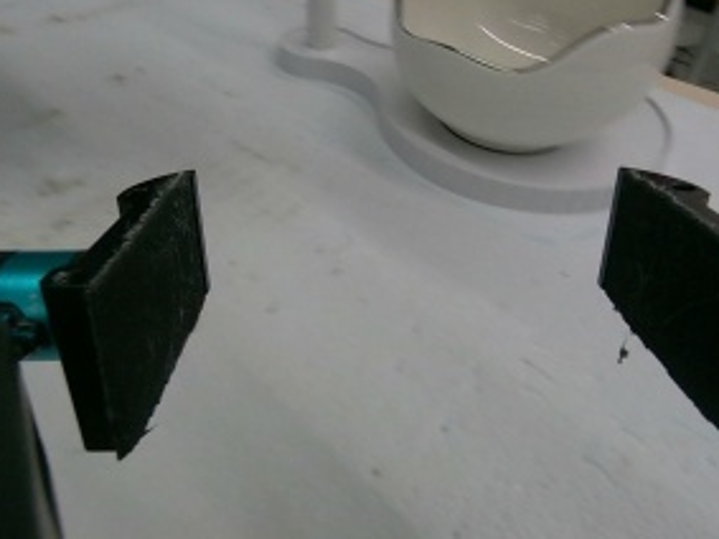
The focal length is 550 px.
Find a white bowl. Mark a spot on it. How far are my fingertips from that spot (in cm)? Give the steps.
Where the fingertips would meet: pixel (403, 275), depth ≈ 11.2 cm
White bowl: pixel (537, 11), depth ≈ 31.1 cm
Ahead = object depth − fingertip depth = 31.1 − 11.2 = 19.9 cm
Right of the fingertips ≈ 9.2 cm
Down from the fingertips ≈ -13.5 cm
Total distance = √(ahead² + right² + down²) = √(19.9² + 9.2² + (-13.5)²) = 25.7 cm
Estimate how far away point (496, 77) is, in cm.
23.1
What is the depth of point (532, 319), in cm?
21.8
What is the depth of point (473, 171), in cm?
27.1
